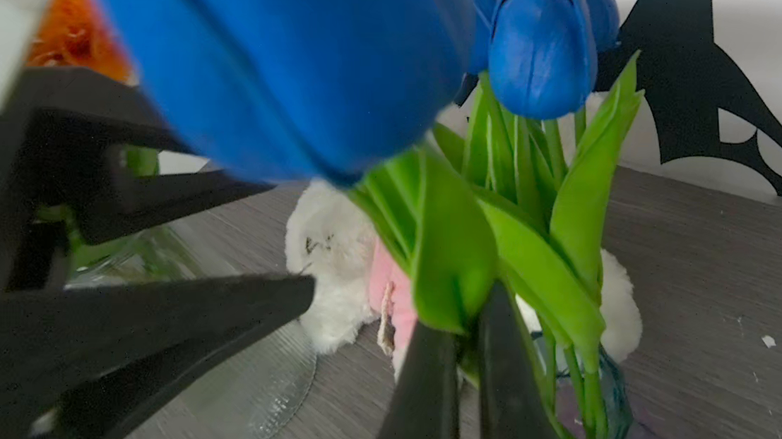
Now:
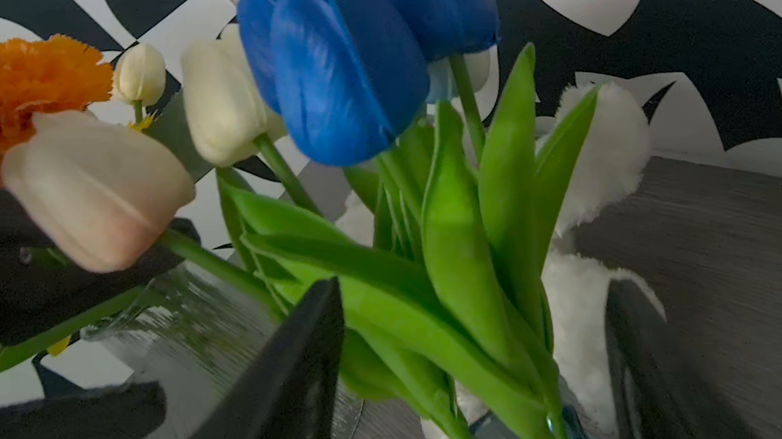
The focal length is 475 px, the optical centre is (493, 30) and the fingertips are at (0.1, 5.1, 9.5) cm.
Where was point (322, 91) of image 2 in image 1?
[552, 62]
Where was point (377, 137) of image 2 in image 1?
[577, 102]
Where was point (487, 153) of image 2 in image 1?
[599, 135]
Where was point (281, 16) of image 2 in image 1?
[532, 2]
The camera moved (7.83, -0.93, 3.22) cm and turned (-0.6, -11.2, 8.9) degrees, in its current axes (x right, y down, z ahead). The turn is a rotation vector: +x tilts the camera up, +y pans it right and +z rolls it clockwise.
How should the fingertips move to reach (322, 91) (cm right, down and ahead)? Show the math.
Match in image 1: (552, 62)
Lens distortion: small
Corrected for the turn = (552, 62) rotated by (0.6, 11.2, -8.9) degrees = (654, 41)
Disparity in x = 654 - 322 = 332 px
Pixels from centre = 654 - 493 = 161 px
Depth = (focal length * move right - pixels from centre * move ahead) / disparity = (475 * 7.83 - 161 * 3.22) / 332 = (3719.25 - 518.42) / 332 = 3200.83 / 332 = 9.6 cm
Right of the camera = (x - centre x) * depth / focal length = (322 - 493) * 9.6 / 475 = -3.5 cm
Down from the camera = (y - centre y) * depth / focal length = (91 - 30) * 9.6 / 475 = 1.2 cm
From the fingertips = (right, down, depth) - fingertips = (-3.5, 1.2, 9.6) - (0.1, 5.1, 9.5) = (-3.6, -3.9, 0.1) cm
Between the fingers? no
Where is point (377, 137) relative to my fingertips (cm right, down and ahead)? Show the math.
Match in image 1: (577, 102)
Lens distortion: small
Corrected for the turn = (577, 102) rotated by (0.6, 11.2, -8.9) degrees = (688, 79)
Disparity in x = 688 - 377 = 311 px
Pixels from centre = 688 - 493 = 195 px
Depth = (focal length * move right - pixels from centre * move ahead) / disparity = (475 * 7.83 - 195 * 3.22) / 311 = (3719.25 - 627.9) / 311 = 3091.35 / 311 = 9.9 cm
Right of the camera = (x - centre x) * depth / focal length = (377 - 493) * 9.9 / 475 = -2.4 cm
Down from the camera = (y - centre y) * depth / focal length = (137 - 30) * 9.9 / 475 = 2.2 cm
From the fingertips = (right, down, depth) - fingertips = (-2.4, 2.2, 9.9) - (0.1, 5.1, 9.5) = (-2.5, -2.9, 0.4) cm
Between the fingers? no
